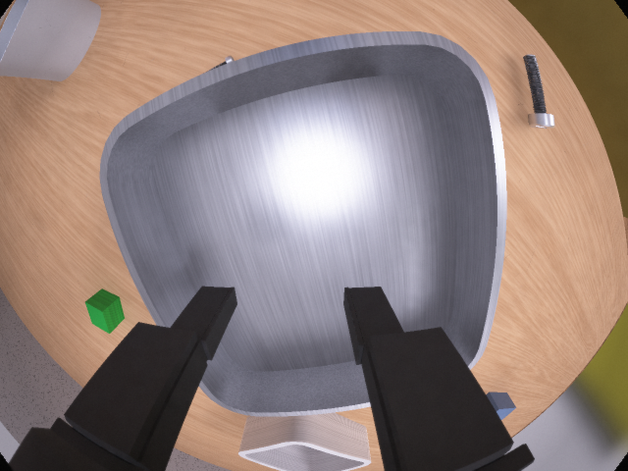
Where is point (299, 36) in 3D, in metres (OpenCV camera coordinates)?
(-0.008, -0.119, 0.107)

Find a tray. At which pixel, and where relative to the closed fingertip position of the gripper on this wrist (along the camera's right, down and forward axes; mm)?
(315, 207), offset (12, -42, 38)

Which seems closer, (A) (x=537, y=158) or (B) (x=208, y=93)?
(B) (x=208, y=93)

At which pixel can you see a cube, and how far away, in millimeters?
(105, 310), 146 millimeters

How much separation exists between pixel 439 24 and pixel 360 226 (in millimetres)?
153

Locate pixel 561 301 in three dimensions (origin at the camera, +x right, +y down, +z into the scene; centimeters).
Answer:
(30.2, 8.1, 16.7)

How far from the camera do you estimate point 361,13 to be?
0.100m

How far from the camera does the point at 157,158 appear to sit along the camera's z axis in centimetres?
12.7

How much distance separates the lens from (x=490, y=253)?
103 mm

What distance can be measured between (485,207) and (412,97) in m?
0.075

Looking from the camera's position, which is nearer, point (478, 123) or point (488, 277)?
point (478, 123)

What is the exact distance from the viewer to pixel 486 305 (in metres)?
0.111

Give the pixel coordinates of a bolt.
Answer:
(537, 96)

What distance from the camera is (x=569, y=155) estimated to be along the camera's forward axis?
11.7 cm

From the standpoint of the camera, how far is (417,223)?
5.46 inches

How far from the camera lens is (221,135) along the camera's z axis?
12.4cm

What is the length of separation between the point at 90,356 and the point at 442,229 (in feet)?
1.537

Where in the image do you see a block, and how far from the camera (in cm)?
[501, 403], 19.1 cm

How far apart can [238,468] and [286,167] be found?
22.70 inches

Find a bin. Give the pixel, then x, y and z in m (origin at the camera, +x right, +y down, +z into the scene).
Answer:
[308,433], at (-0.005, 0.179, 0.163)

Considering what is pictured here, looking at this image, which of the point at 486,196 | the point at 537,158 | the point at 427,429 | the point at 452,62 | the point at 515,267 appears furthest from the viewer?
the point at 515,267

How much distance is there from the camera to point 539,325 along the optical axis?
17.6 centimetres
